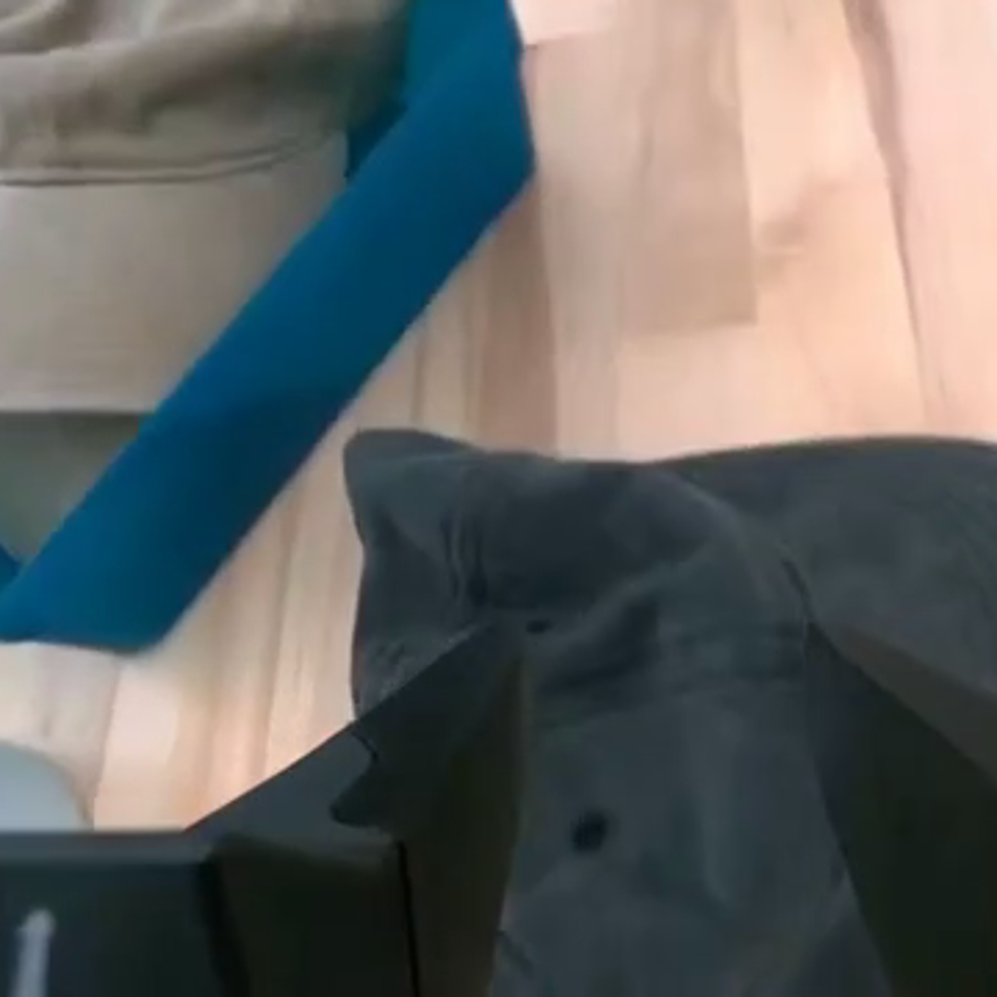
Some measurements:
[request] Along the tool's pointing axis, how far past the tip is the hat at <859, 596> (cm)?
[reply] 8.6
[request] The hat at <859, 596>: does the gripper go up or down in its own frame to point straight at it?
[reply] down
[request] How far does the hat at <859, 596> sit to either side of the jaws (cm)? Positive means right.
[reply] +5.0
